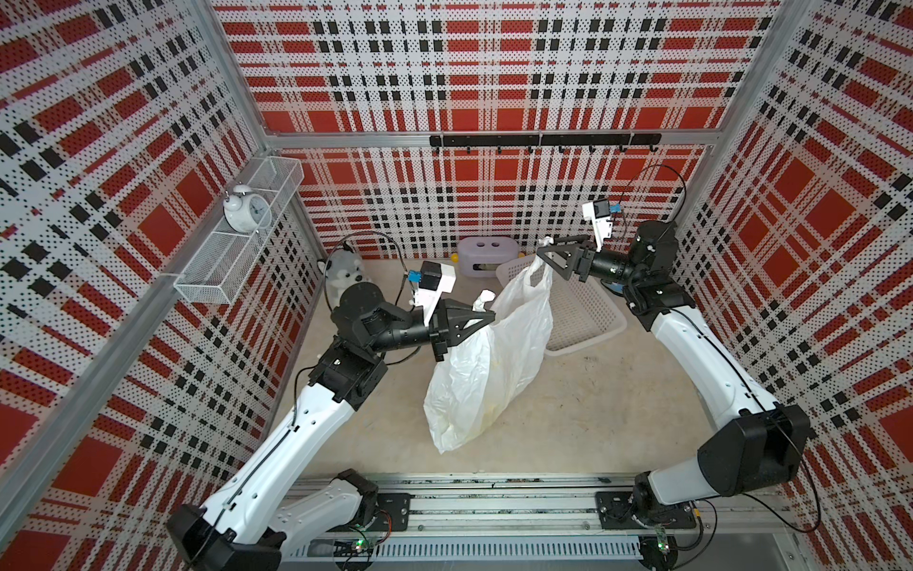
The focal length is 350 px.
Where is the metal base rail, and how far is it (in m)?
(489, 522), 0.743 m
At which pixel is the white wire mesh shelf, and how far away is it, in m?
(216, 274), 0.692 m
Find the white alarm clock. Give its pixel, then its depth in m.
(247, 211), 0.708 m
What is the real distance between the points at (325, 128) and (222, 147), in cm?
23.7
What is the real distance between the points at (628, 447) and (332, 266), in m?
0.89
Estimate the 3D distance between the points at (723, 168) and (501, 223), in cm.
63.9
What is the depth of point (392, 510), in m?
0.74
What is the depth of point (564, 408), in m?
0.90
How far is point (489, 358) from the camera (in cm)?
59.4
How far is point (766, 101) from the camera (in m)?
0.81
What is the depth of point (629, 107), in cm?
87.6
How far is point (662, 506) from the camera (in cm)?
63.6
